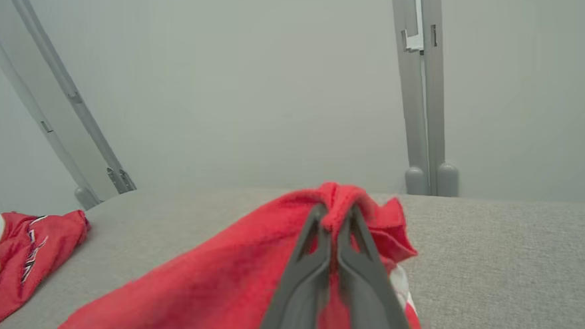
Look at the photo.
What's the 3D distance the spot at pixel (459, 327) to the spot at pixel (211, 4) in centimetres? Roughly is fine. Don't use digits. seventy centimetres
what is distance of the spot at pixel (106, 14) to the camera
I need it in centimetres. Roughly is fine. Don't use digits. eighty-two centimetres
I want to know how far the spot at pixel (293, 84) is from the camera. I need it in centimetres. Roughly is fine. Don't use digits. sixty-nine centimetres
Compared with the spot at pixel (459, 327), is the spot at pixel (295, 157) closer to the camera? no
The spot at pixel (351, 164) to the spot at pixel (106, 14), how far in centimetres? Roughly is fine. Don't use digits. sixty-seven centimetres
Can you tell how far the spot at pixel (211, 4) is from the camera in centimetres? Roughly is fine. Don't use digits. sixty-nine centimetres
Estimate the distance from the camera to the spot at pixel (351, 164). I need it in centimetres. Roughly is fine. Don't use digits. seventy-two centimetres
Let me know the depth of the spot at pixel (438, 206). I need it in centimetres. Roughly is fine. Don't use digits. thirty-four centimetres
